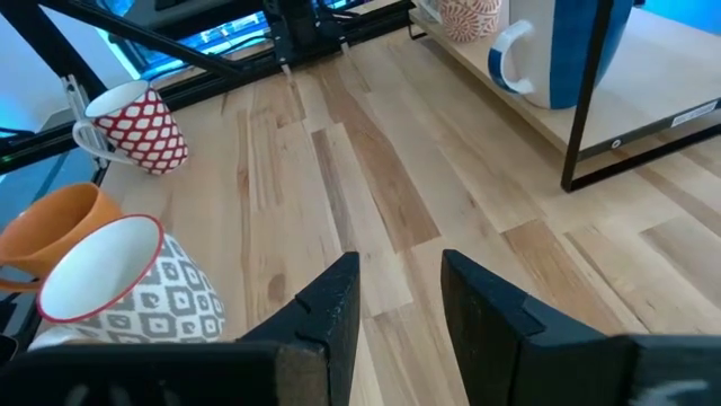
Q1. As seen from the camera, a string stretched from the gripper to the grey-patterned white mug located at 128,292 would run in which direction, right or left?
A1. Left.

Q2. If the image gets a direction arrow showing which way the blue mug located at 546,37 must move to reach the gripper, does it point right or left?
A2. Left.

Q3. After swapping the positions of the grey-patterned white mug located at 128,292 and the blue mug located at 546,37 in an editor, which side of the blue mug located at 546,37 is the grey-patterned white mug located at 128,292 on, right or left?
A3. Right.

